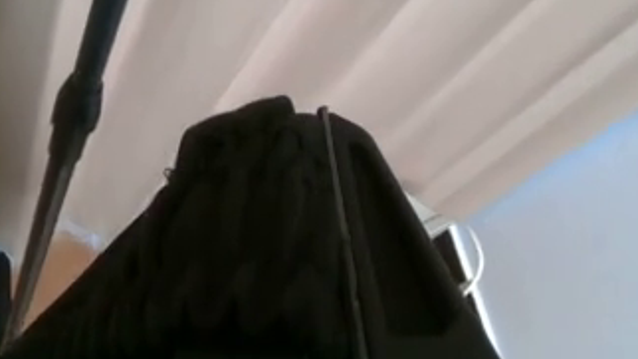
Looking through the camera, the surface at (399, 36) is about 864 mm away.
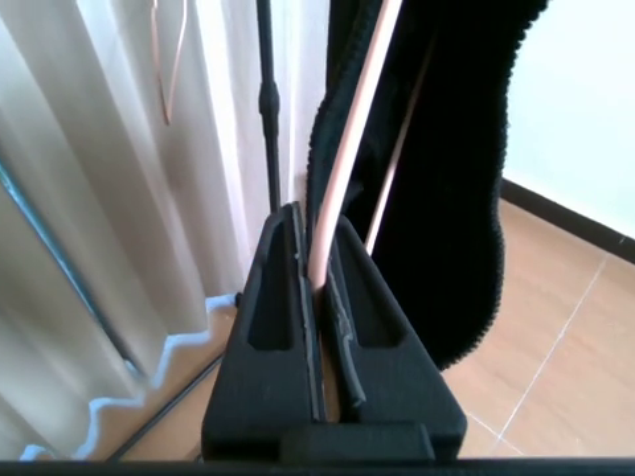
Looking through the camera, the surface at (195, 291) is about 1187 mm away.
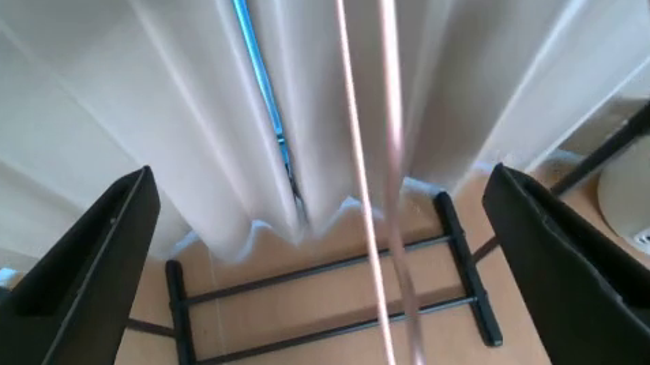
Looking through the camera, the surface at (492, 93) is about 782 mm away.
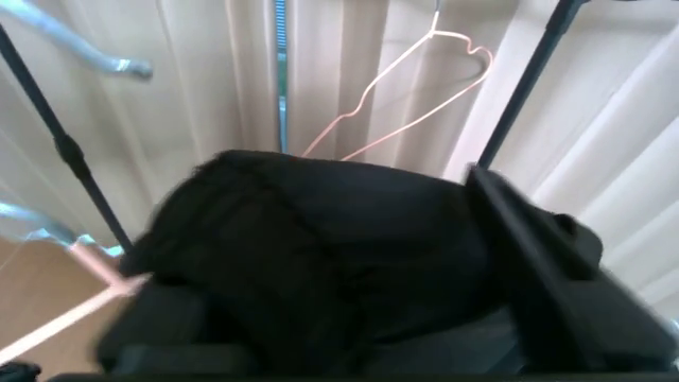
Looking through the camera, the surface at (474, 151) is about 732 mm away.
